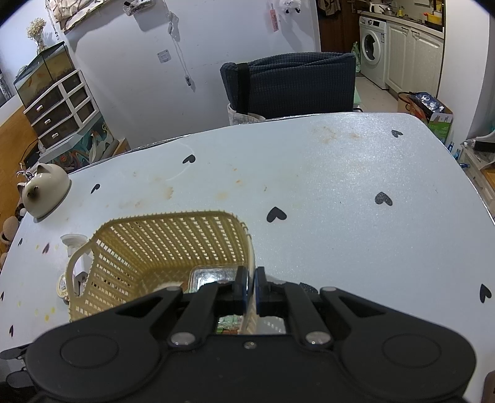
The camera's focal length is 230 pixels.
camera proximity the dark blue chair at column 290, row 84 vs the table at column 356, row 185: The table.
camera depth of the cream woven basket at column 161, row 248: 259 mm.
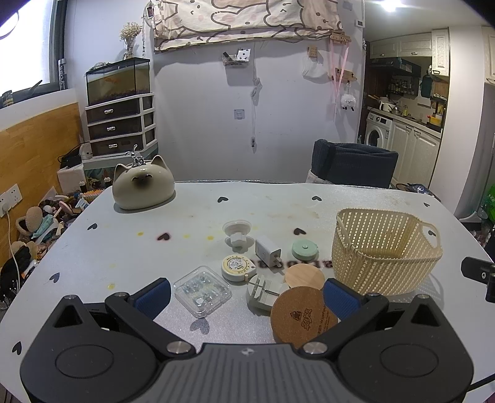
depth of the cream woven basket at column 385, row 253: 420 mm.
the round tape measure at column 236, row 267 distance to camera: 386 mm.
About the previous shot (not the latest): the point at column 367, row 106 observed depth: 1799 mm.
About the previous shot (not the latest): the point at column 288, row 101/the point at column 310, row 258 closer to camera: The point at column 310, row 258.
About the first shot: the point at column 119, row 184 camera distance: 447 mm.
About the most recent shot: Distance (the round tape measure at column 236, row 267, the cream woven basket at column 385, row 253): 309 mm.
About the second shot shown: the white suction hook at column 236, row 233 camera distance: 444 mm.
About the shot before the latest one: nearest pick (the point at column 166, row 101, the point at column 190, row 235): The point at column 190, row 235.
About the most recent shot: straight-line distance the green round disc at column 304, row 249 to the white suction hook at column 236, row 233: 134 mm.
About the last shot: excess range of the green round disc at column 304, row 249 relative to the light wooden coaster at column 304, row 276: 60 mm.
